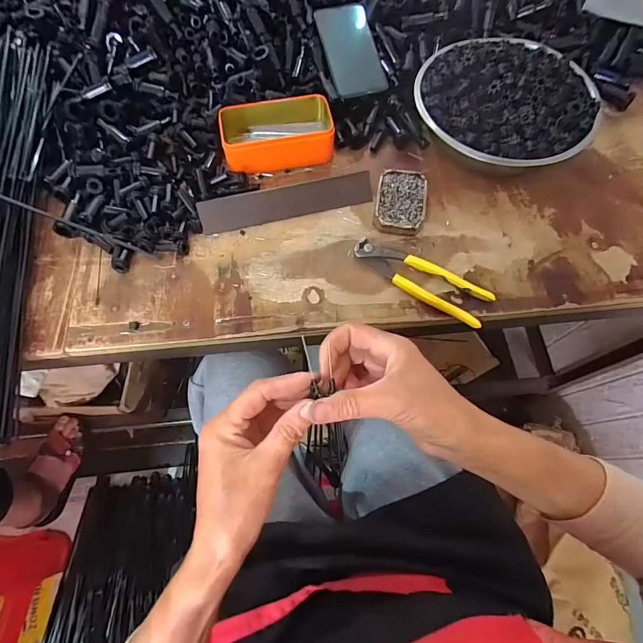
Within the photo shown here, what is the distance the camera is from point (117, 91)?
50.6 cm

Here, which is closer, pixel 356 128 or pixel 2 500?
pixel 356 128

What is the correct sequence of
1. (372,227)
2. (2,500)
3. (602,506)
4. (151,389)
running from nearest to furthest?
(602,506), (372,227), (2,500), (151,389)

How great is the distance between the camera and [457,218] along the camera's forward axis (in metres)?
0.47

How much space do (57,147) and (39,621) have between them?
1077 millimetres

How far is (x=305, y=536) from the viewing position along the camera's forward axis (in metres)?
0.43

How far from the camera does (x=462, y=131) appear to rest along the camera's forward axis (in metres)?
0.45

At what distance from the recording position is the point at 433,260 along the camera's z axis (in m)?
0.46

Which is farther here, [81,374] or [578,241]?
[81,374]

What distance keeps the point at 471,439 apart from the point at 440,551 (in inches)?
10.34

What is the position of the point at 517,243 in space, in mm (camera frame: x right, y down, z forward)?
(239, -96, 458)

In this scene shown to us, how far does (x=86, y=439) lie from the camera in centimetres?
102.3

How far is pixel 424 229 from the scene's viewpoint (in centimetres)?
47.4

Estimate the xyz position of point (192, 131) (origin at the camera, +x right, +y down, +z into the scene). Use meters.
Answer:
(-0.173, -0.255, 0.504)

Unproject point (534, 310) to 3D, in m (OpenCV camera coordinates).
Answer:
(0.240, -0.013, 0.423)

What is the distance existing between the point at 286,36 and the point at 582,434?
98.6 cm

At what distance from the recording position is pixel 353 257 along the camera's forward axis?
45.7cm

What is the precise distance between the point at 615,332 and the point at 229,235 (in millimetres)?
759

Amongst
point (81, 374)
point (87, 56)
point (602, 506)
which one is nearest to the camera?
point (602, 506)

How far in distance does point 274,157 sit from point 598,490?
1.591 feet

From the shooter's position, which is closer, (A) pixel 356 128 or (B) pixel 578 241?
(B) pixel 578 241

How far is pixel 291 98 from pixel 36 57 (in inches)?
13.85

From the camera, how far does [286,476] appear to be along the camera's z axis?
0.46 meters
